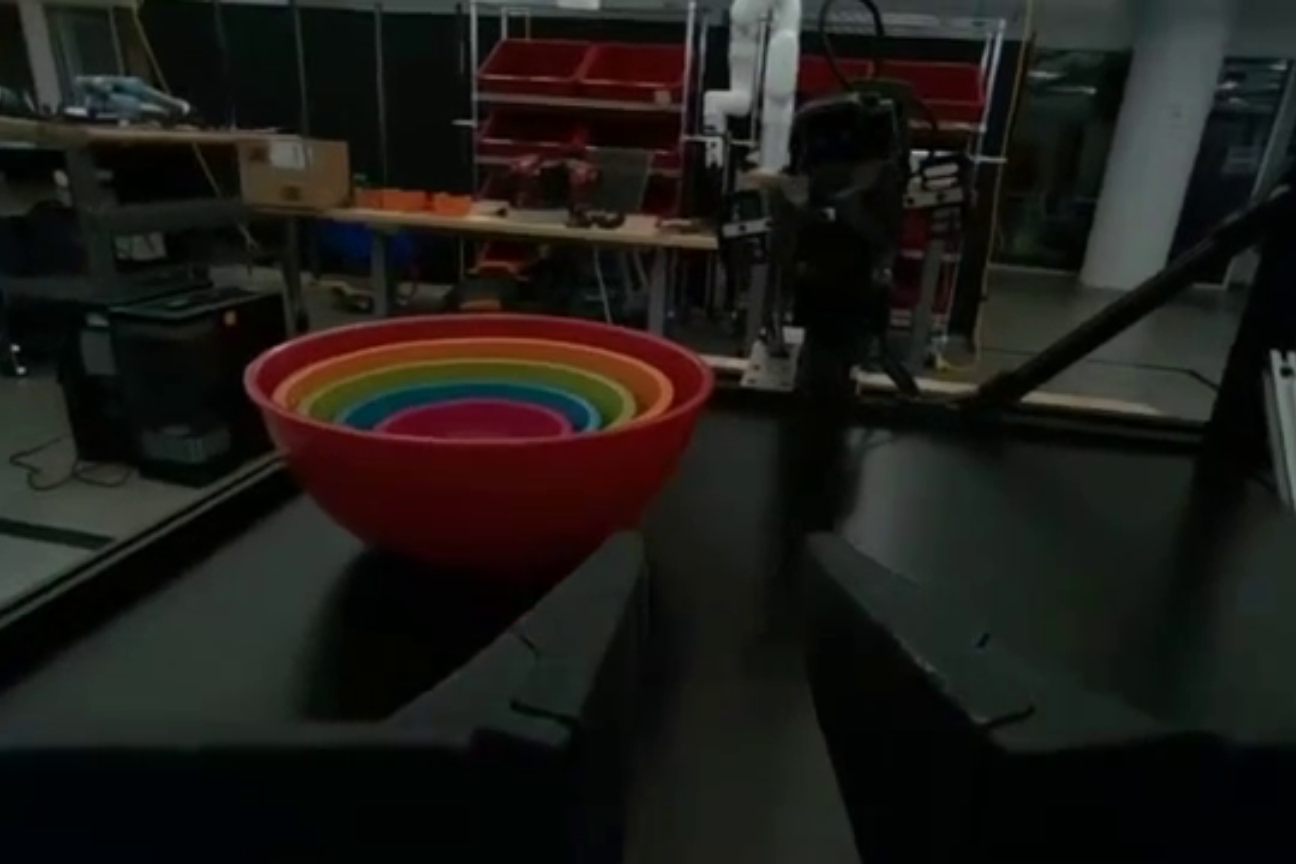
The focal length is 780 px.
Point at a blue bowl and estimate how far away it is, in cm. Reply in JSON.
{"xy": [382, 406], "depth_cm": 48.9}
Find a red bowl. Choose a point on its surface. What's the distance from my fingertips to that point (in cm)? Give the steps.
Where the fingertips would meet: pixel (740, 575), depth ~ 11.0 cm
Red bowl: pixel (500, 507), depth ~ 37.0 cm
Ahead = object depth - fingertip depth = 37.0 - 11.0 = 26.0 cm
Right of the fingertips ~ -9.0 cm
Down from the fingertips ~ 1.3 cm
Total distance = sqrt(ahead**2 + right**2 + down**2) = sqrt(26.0**2 + (-9.0)**2 + 1.3**2) = 27.5 cm
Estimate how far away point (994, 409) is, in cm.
73.5
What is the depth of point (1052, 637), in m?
0.423
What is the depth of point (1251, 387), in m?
0.651
